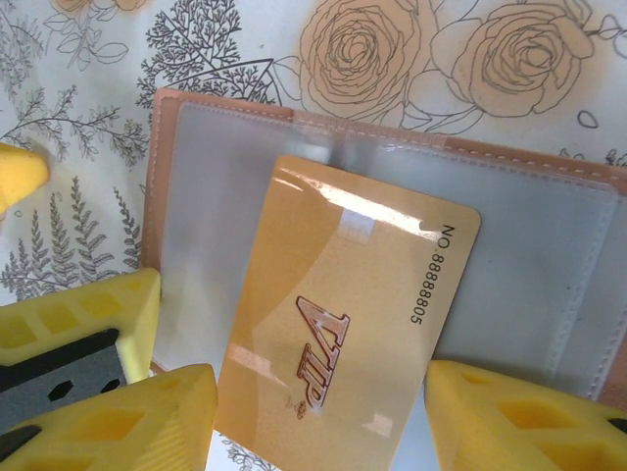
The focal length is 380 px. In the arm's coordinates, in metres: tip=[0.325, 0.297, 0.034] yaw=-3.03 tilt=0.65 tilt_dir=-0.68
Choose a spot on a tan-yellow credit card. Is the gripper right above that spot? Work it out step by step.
Tan-yellow credit card: at (358, 257)
Going straight down, the gripper lands at: (339, 367)
Offset right in the image: about 0.006 m
Offset up in the image: about 0.030 m
Image right, in the arm's axes = (cos(yaw), sin(yaw)) = (cos(-3.03), sin(-3.03)) = (-0.994, -0.111)
Image up, in the arm's axes = (-sin(yaw), cos(yaw)) = (0.111, -0.994)
Move = offset right * image right + offset up * image up = 0.006 * (-0.994, -0.111) + 0.030 * (0.111, -0.994) = (-0.003, -0.030) m
Target = tip + move = (0.325, 0.297) + (-0.003, -0.030) = (0.322, 0.267) m
Length of the move = sqrt((-0.003)^2 + (-0.030)^2) = 0.030 m
Lined up (within 0.02 m)? 0.030 >= 0.02, so no
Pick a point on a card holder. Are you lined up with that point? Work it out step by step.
Card holder: at (536, 316)
Going straight down, the gripper lands at: (339, 367)
Offset right in the image: about 0.047 m
Offset up in the image: about 0.017 m
Image right, in the arm's axes = (cos(yaw), sin(yaw)) = (cos(-3.03), sin(-3.03)) = (-0.994, -0.111)
Image up, in the arm's axes = (-sin(yaw), cos(yaw)) = (0.111, -0.994)
Move = offset right * image right + offset up * image up = 0.047 * (-0.994, -0.111) + 0.017 * (0.111, -0.994) = (-0.045, -0.022) m
Target = tip + move = (0.325, 0.297) + (-0.045, -0.022) = (0.280, 0.275) m
Length of the move = sqrt((-0.045)^2 + (-0.022)^2) = 0.050 m
Lined up (within 0.02 m)? 0.050 >= 0.02, so no
